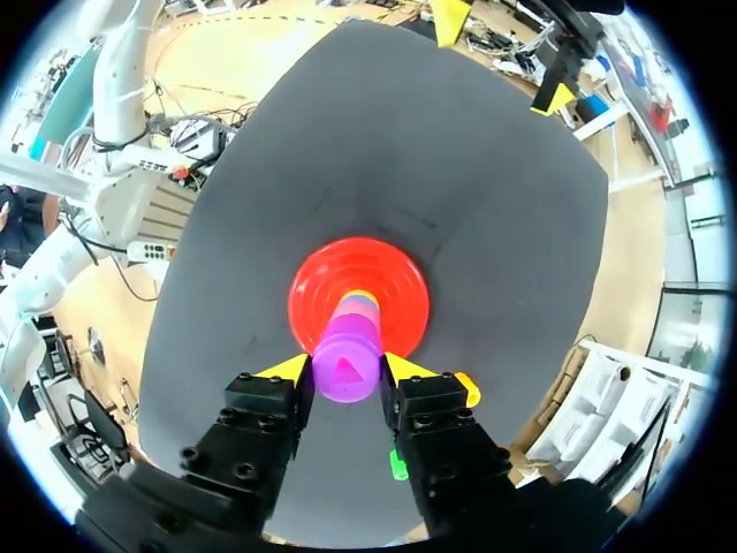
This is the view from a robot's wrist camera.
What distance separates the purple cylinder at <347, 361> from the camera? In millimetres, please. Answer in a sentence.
The purple cylinder at <347, 361> sits 104 millimetres from the camera.
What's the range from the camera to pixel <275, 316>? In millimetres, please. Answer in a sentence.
Pixel <275, 316> has a depth from the camera of 306 millimetres.
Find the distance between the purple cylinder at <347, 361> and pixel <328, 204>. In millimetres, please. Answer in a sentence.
The distance of the purple cylinder at <347, 361> from pixel <328, 204> is about 234 millimetres.
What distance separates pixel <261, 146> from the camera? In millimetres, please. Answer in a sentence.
As far as I can tell, pixel <261, 146> is 304 millimetres from the camera.
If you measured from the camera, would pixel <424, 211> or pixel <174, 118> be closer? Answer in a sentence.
Of pixel <424, 211> and pixel <174, 118>, the one in front from the camera's view is pixel <424, 211>.
